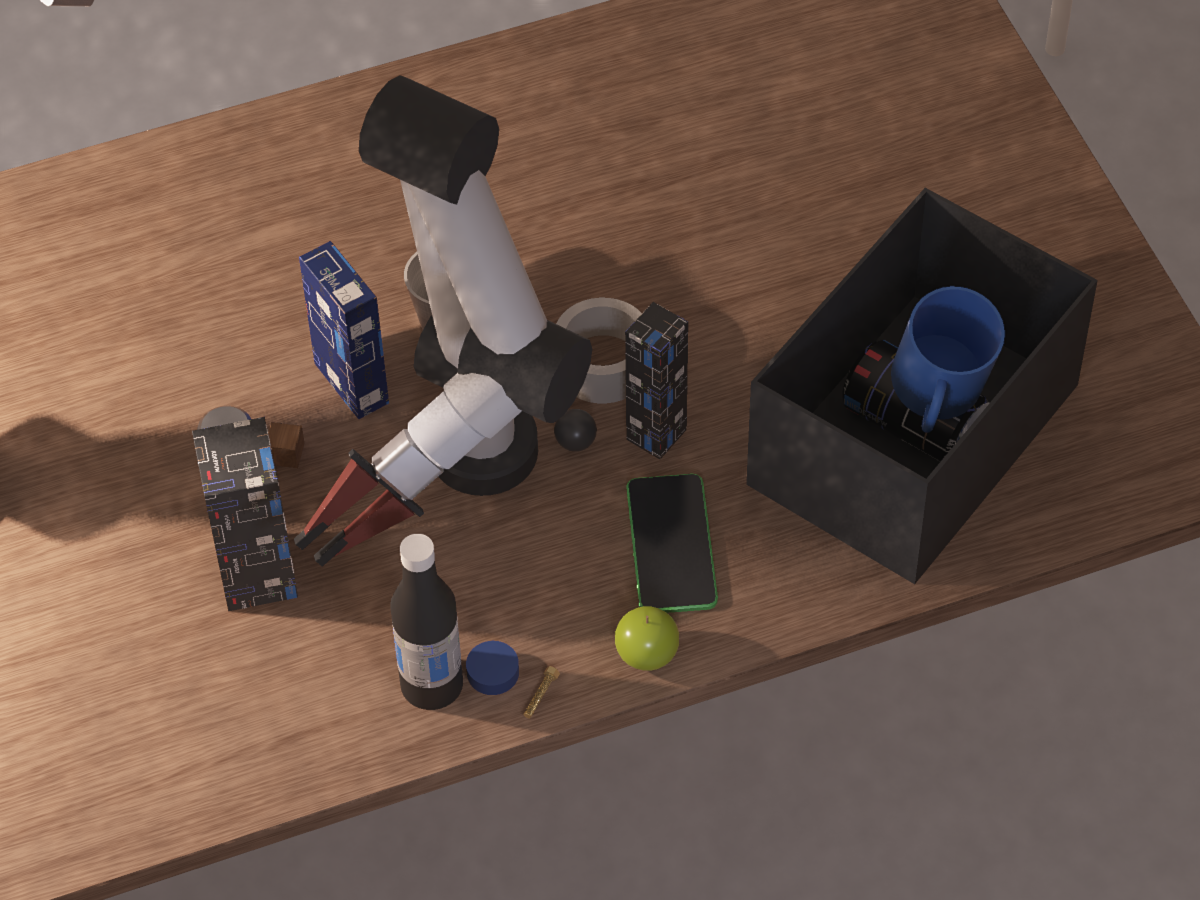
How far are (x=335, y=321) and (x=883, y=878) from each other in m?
1.060

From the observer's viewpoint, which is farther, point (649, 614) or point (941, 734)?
point (941, 734)

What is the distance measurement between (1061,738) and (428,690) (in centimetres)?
112.0

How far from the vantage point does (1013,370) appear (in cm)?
313.5

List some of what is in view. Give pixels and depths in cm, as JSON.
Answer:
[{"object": "box", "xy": [344, 329], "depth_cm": 299.9}, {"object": "mug", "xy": [947, 353], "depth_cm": 302.6}]

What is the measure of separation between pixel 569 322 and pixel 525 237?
166 mm

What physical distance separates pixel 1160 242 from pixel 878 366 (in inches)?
49.38

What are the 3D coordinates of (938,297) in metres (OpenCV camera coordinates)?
(0.324, -0.146, 2.943)

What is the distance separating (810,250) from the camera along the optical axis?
3.234 m

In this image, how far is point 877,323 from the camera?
3.136m

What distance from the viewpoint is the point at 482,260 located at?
266.8cm

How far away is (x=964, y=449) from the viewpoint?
9.501ft

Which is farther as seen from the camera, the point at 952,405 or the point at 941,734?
the point at 941,734

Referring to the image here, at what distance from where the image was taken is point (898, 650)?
3.808 m

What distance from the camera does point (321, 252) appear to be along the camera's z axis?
301.6cm

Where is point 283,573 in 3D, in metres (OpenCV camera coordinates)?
(-0.303, 0.118, 2.950)

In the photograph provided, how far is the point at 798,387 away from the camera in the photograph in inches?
119.34

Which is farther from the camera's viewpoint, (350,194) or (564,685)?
(350,194)
